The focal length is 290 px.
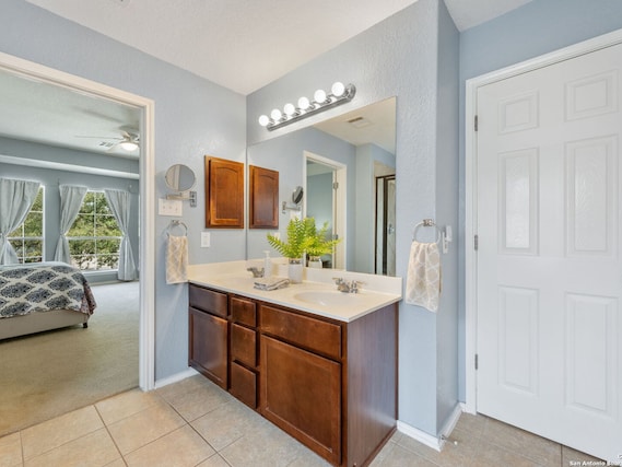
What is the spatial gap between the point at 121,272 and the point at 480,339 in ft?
23.3

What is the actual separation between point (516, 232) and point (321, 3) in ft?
5.72

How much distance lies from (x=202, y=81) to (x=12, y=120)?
126 inches

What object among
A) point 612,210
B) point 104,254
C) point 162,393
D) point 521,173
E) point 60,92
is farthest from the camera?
point 104,254

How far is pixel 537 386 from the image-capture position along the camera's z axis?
5.45 feet

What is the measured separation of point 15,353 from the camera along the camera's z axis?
2843 millimetres

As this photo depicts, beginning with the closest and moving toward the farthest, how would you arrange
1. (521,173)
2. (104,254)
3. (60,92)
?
1. (521,173)
2. (60,92)
3. (104,254)

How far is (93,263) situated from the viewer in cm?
633

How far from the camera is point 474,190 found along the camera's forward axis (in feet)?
6.08

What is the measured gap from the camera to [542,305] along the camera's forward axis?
1.64 metres

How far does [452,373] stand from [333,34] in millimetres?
2298

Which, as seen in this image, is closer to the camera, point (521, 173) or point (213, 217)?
point (521, 173)

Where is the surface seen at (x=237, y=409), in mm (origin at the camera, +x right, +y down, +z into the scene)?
(-486, 1167, 1958)

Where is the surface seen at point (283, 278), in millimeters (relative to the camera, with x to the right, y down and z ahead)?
(-207, 339, 2235)

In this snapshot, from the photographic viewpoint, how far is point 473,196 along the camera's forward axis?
6.09 ft

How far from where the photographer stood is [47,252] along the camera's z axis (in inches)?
225

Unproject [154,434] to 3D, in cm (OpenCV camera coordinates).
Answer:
(-91, 117, 172)

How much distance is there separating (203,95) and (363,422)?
259 centimetres

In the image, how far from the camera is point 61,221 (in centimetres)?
579

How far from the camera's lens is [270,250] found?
2507 mm

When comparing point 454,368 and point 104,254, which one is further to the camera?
point 104,254

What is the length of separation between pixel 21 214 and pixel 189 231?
16.4 ft
